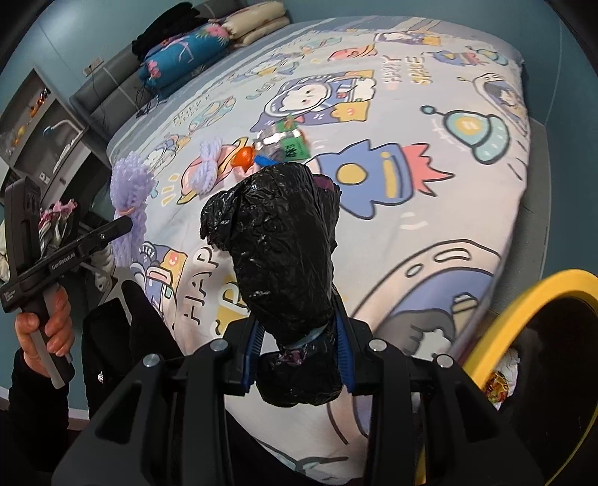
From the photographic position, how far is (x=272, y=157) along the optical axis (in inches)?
12.64

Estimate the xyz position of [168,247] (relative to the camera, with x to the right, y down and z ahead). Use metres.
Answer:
(-0.222, 0.007, 0.348)

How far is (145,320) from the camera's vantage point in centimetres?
29.8

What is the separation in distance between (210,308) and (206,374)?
221mm

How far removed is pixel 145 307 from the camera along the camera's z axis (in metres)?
0.31

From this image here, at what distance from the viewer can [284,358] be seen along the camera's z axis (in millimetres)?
88

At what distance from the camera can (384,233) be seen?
0.782ft

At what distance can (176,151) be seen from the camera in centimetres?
54.1

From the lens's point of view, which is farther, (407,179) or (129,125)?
(129,125)

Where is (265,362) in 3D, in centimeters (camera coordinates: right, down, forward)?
(-1.5, 5.2, 9.1)

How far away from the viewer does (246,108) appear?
519 millimetres

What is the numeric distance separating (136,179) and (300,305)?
189 millimetres

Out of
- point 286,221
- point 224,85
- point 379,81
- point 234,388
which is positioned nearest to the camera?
point 234,388

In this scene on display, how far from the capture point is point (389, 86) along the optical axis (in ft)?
1.21

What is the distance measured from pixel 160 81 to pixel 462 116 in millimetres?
1566

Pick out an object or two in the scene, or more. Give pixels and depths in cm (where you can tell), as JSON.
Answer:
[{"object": "crumpled black plastic bag", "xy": [277, 247], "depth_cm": 8.7}, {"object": "bin", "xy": [497, 333]}]

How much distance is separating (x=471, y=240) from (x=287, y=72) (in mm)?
678

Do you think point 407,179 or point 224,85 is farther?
point 224,85
